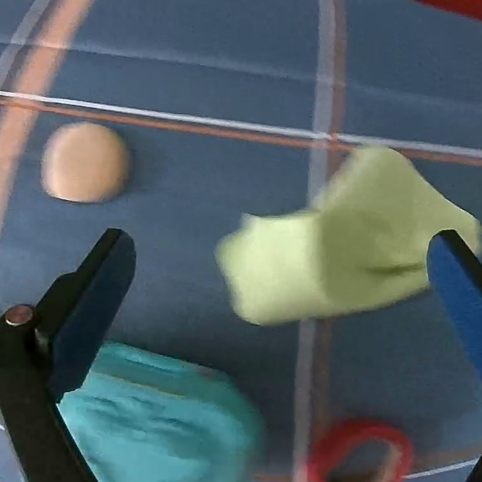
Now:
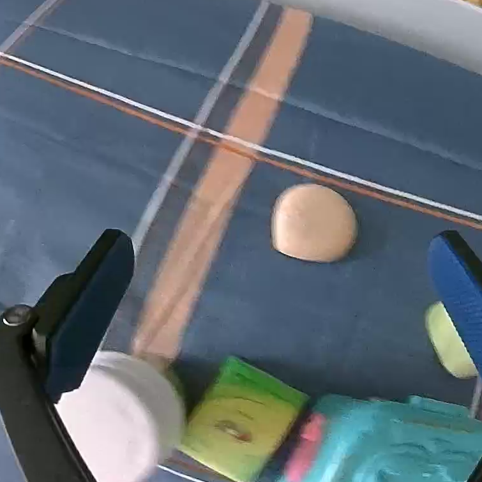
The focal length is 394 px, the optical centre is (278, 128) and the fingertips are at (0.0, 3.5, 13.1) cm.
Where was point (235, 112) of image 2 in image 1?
[25, 69]
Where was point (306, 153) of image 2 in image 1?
[86, 94]
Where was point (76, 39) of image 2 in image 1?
out of view
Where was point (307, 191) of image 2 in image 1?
[78, 131]
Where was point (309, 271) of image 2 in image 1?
[85, 212]
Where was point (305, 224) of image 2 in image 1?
[73, 165]
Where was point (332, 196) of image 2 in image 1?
[102, 132]
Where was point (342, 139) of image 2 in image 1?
[129, 74]
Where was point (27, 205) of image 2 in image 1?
out of view
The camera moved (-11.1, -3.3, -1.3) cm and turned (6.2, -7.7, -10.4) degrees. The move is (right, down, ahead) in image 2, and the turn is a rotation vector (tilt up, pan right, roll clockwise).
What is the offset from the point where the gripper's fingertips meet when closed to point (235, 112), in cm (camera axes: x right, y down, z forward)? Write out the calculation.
Same point in image 1: (25, 69)
Lens distortion: too large to triangulate
Depth by eye ≈ 28.1 cm
Right of the camera = (x − centre x) × depth ÷ focal length = (235 − 278) × 28.1 ÷ 394 = -3.1 cm
Down from the camera = (y − centre y) × depth ÷ focal length = (112 − 128) × 28.1 ÷ 394 = -1.1 cm
Offset = (right, down, depth) − fingertips = (-3.1, -1.1, 28.1) − (0.0, 3.5, 13.1) = (-3.1, -4.6, 15.0) cm
Between the fingers? no
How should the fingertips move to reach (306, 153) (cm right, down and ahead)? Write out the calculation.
Same point in image 1: (86, 94)
Lens distortion: too large to triangulate
Depth by eye ≈ 27.0 cm
Right of the camera = (x − centre x) × depth ÷ focal length = (306 − 278) × 27.0 ÷ 394 = 1.9 cm
Down from the camera = (y − centre y) × depth ÷ focal length = (153 − 128) × 27.0 ÷ 394 = 1.7 cm
Offset = (right, down, depth) − fingertips = (1.9, 1.7, 27.0) − (0.0, 3.5, 13.1) = (1.9, -1.8, 13.9) cm
Between the fingers? no
